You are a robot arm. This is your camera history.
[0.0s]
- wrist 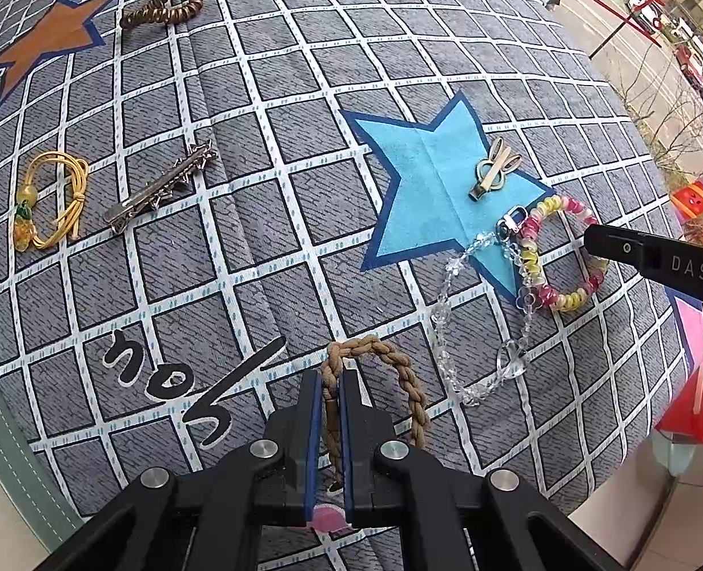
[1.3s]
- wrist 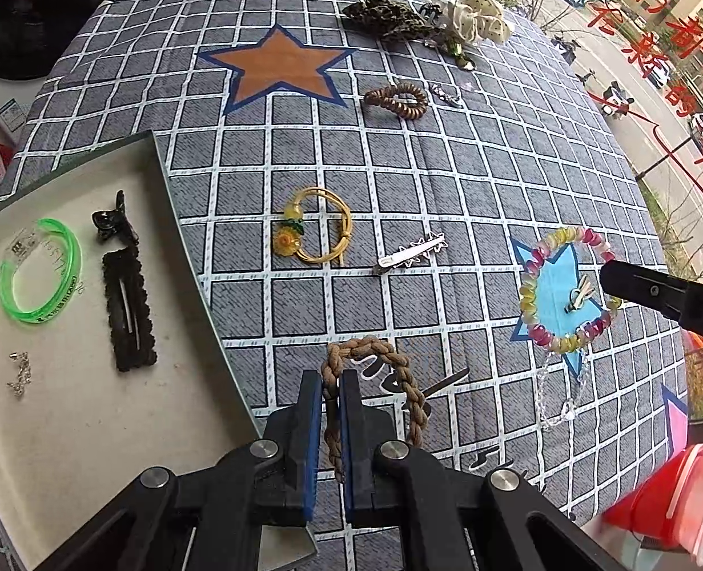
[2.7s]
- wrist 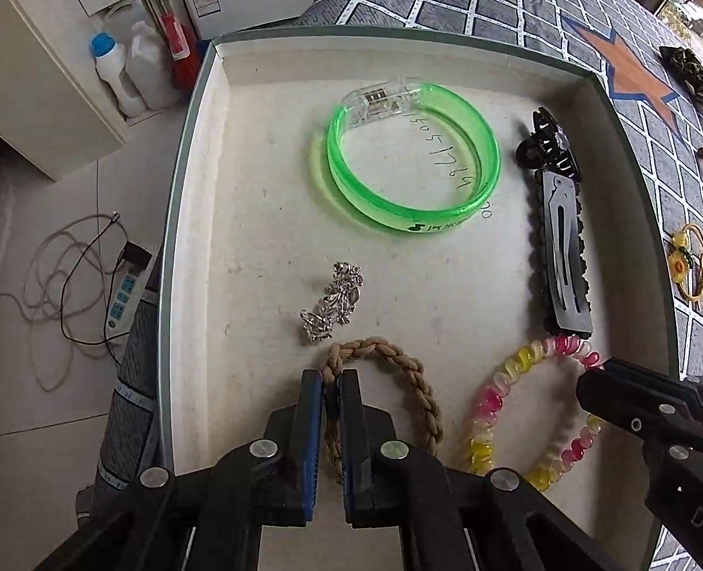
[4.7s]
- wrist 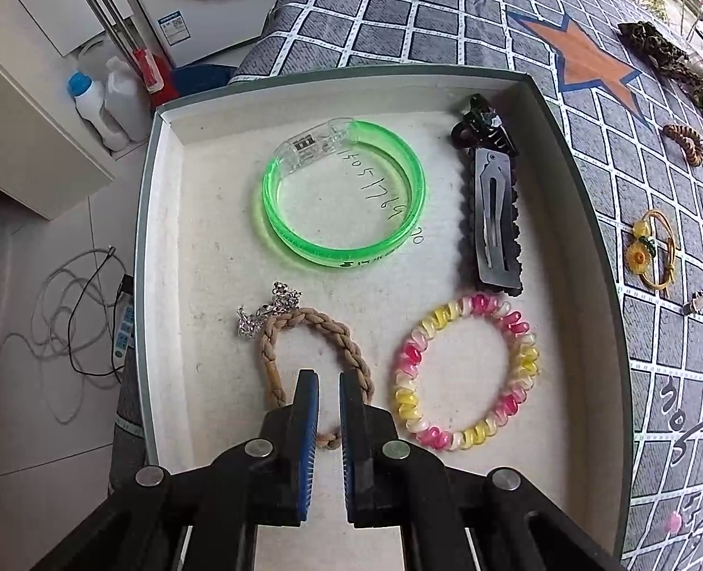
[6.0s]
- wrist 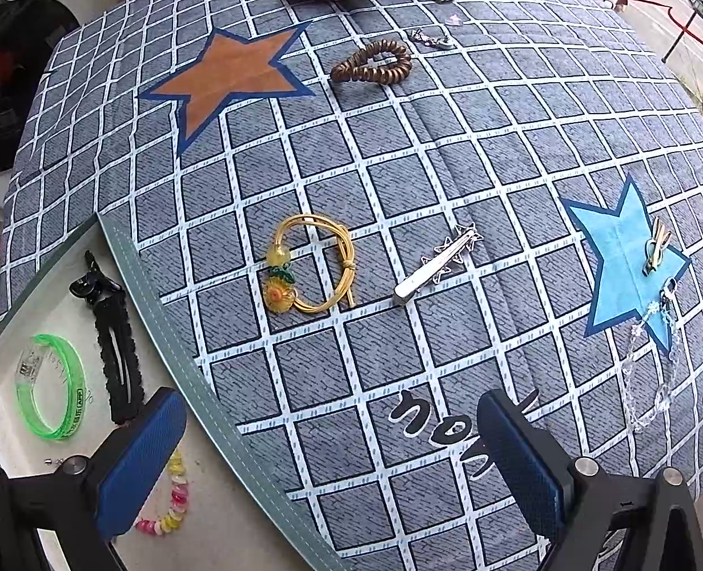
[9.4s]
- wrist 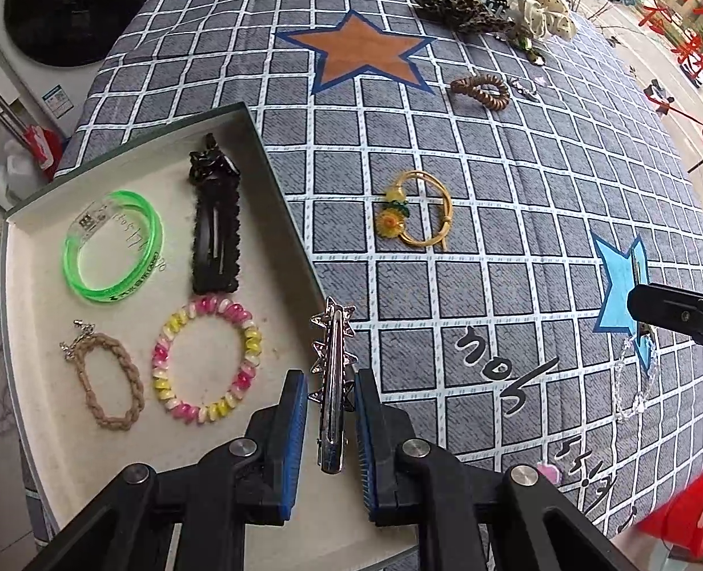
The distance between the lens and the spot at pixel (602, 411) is 21.2 centimeters.
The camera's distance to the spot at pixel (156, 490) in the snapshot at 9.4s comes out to 6.1 centimeters.
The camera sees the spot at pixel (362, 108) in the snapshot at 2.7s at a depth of 14.5 centimeters.
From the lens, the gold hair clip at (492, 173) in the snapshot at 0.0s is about 18.1 centimeters away.
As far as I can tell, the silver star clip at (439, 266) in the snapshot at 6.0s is 18.5 centimeters from the camera.
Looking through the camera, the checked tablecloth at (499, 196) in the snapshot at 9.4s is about 25.1 centimeters away.
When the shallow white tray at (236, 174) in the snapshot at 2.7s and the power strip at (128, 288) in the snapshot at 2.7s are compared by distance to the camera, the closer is the shallow white tray.
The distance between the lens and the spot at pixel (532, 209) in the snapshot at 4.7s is 17.3 centimeters.
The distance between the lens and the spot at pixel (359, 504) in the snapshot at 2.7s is 6.7 centimeters.
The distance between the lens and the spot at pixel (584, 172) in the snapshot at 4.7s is 18.6 centimeters.
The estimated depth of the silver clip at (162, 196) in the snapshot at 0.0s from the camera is 14.3 centimeters.
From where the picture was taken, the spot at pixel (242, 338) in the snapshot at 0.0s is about 14.2 centimeters away.
